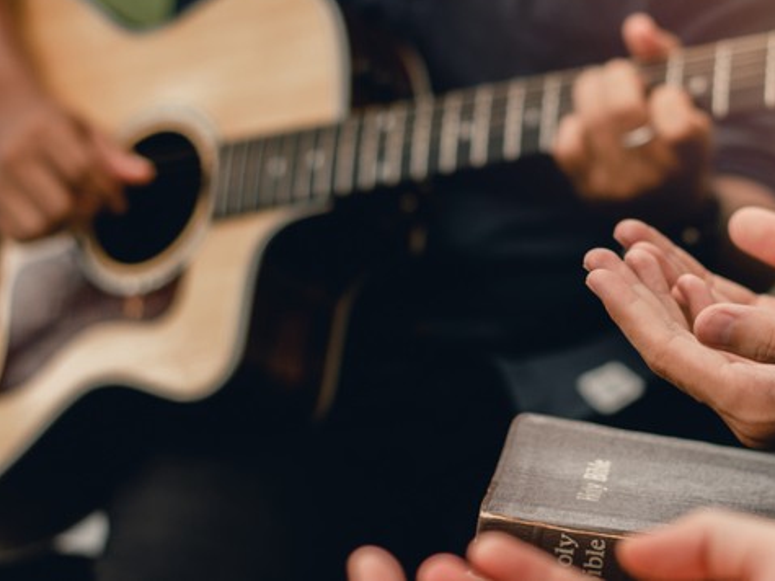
> How much does the guitar sound hole measure along its longest side?
approximately 9.5 centimetres
> What's the depth to the guitar sound hole?
approximately 115.9 centimetres
